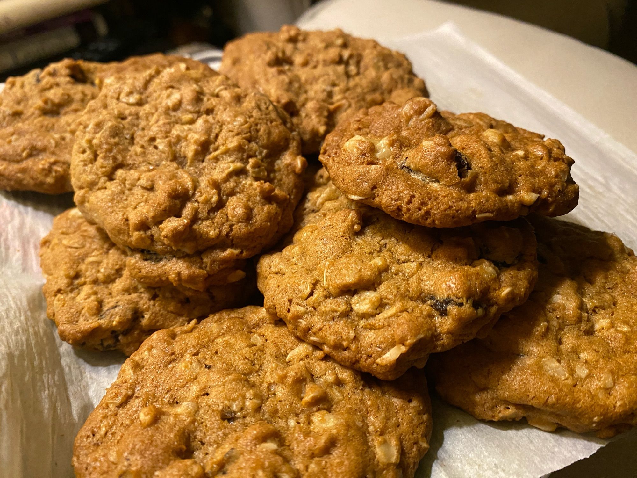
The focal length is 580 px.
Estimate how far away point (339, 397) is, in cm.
14.9
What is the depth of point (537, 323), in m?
0.15
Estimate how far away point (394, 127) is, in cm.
16.2
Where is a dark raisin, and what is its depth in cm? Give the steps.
Location: (415, 172)
Endpoints: (399, 163), (437, 181)
Size in the image = √((437 − 399)² + (181 − 163)²) = 42 px
Physical size ≈ 1.1 cm
Depth = focal length × physical size / size in the image = 580 × 1.1 / 42 = 15.2 cm
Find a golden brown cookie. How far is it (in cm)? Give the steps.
Location: (392, 283)
Endpoints: (258, 285), (533, 281)
Size in the image = √((533 − 258)² + (285 − 281)²) = 275 px
Physical size ≈ 7.2 cm
Depth = focal length × physical size / size in the image = 580 × 7.2 / 275 = 15.2 cm
